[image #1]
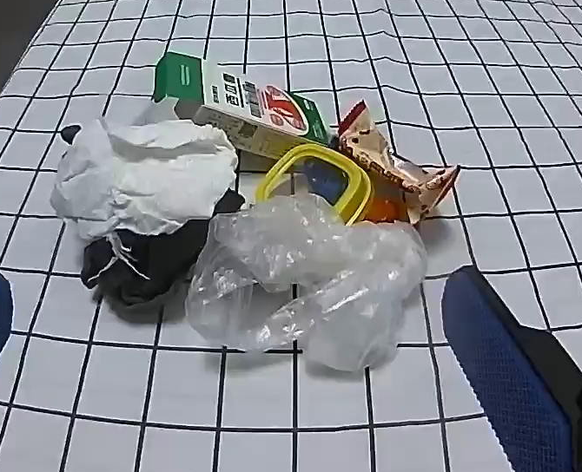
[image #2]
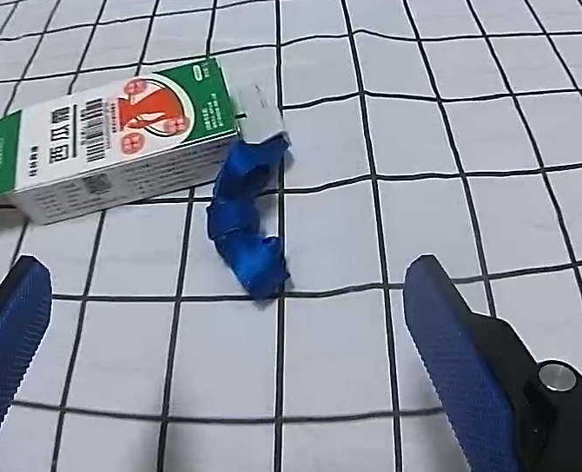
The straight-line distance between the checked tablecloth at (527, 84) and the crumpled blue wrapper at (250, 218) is 0.157 m.
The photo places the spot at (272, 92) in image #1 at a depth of 0.373 m.
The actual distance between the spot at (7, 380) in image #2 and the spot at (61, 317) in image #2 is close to 0.116 m.
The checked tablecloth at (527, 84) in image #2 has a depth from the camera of 0.243 m.
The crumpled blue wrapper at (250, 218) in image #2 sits 0.197 m from the camera.
